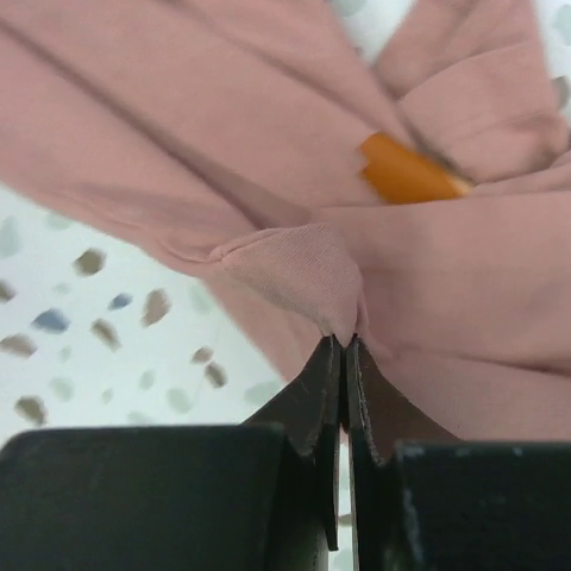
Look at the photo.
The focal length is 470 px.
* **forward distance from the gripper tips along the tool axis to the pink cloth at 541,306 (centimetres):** 4
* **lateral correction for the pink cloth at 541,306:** right
